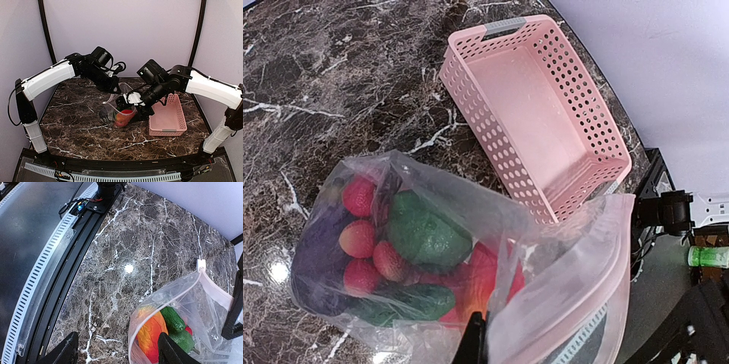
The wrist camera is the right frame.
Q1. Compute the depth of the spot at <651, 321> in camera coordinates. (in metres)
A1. 0.510

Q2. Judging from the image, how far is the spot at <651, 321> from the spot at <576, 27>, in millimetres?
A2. 790

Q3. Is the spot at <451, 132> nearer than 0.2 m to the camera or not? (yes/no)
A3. No

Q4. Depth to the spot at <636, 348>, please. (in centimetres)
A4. 47.9

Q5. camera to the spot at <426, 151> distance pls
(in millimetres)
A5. 336

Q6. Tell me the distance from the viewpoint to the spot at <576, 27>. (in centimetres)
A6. 56.2

